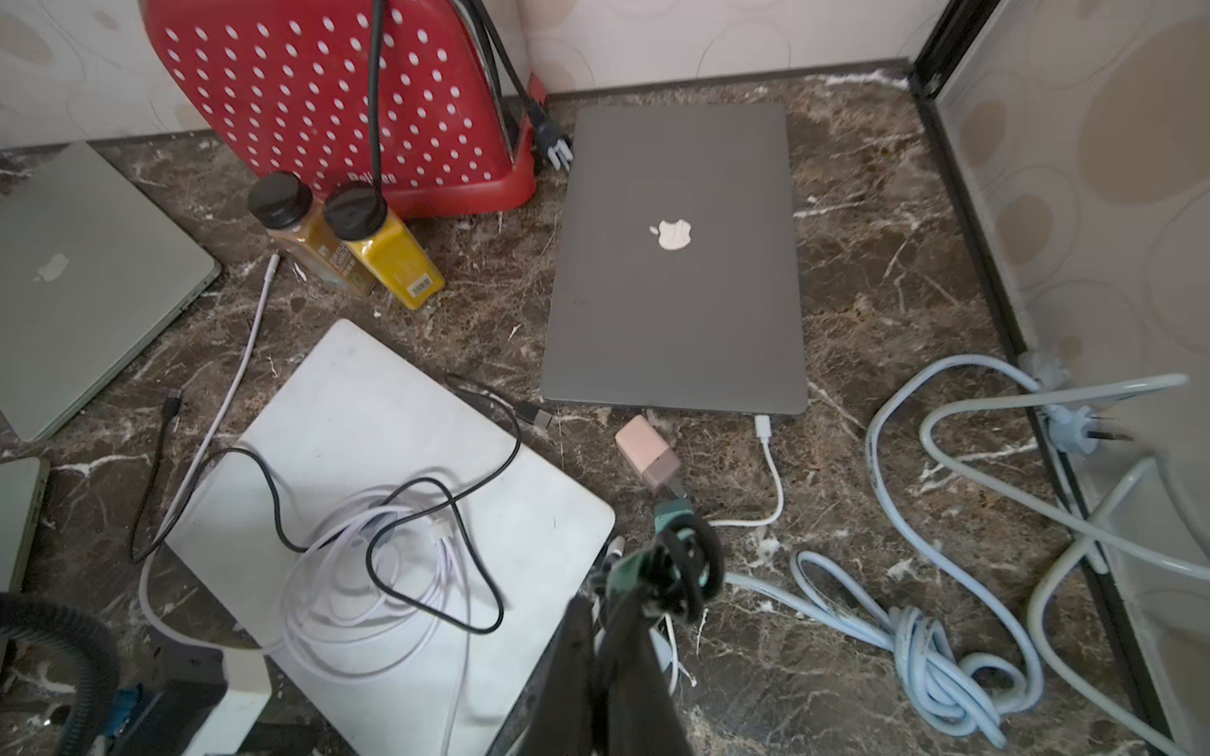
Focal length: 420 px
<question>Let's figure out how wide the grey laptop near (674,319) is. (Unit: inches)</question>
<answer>roughly 8.3 in</answer>
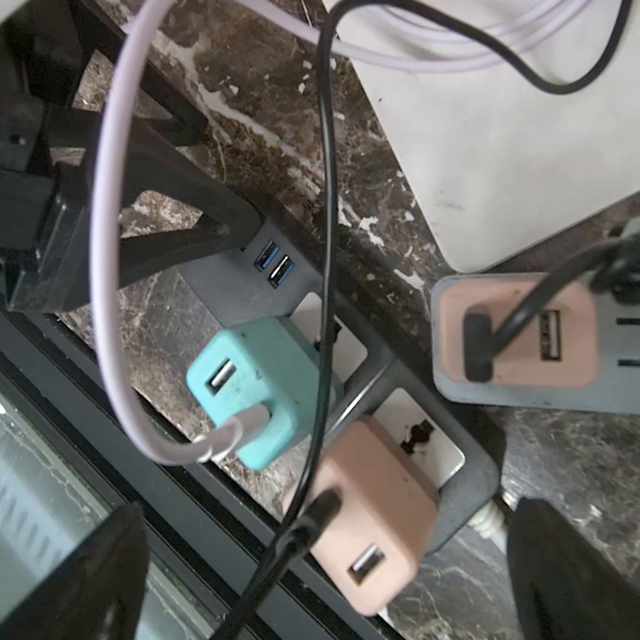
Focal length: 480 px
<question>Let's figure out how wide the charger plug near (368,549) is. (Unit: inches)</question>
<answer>roughly 1.8 in</answer>
